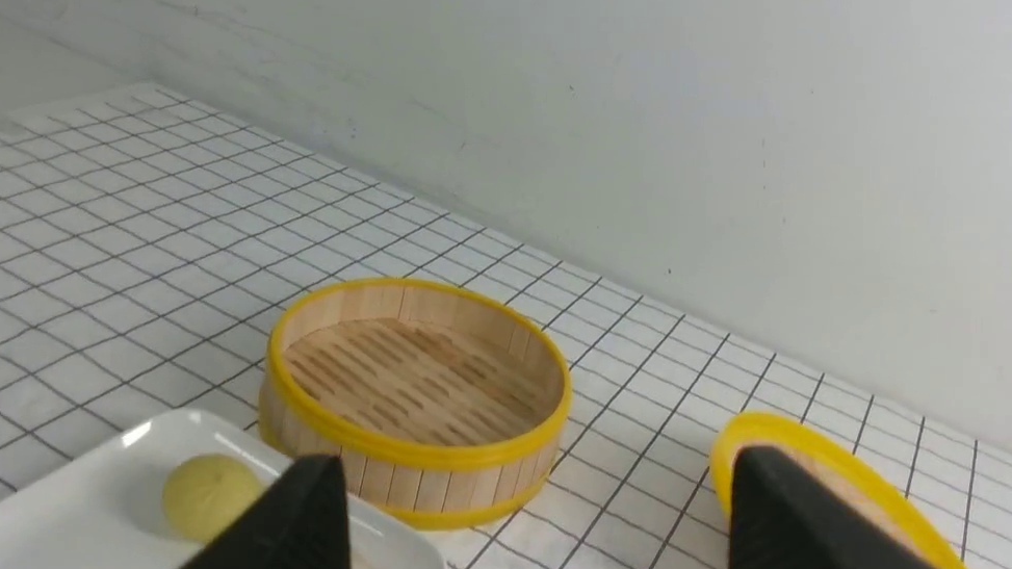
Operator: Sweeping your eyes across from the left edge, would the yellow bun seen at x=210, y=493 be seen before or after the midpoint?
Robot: before
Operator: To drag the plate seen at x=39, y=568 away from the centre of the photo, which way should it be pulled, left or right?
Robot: left
